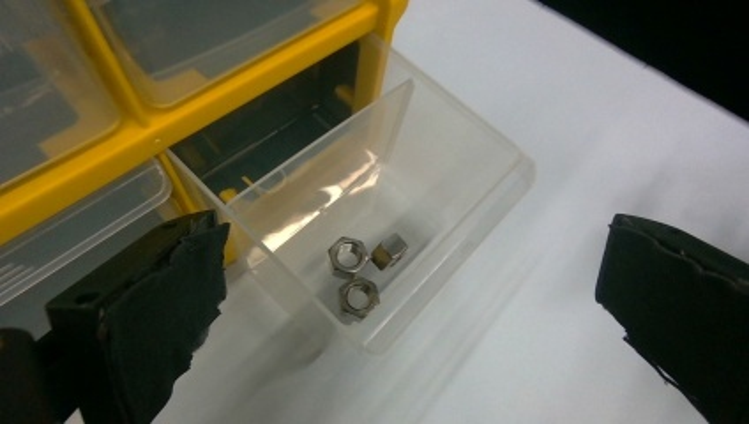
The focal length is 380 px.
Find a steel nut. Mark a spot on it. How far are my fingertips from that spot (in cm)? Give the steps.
Where the fingertips would meet: pixel (407, 237), depth ≈ 11.4 cm
Steel nut: pixel (389, 251), depth ≈ 23.8 cm
Ahead = object depth - fingertip depth = 23.8 - 11.4 = 12.4 cm
Right of the fingertips ≈ 0.0 cm
Down from the fingertips ≈ 1.7 cm
Total distance = √(ahead² + right² + down²) = √(12.4² + 0.0² + 1.7²) = 12.5 cm
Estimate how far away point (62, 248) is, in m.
0.13
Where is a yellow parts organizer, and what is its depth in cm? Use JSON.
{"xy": [55, 184], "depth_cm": 12.2}
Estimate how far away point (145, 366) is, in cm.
6.2
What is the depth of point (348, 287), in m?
0.20
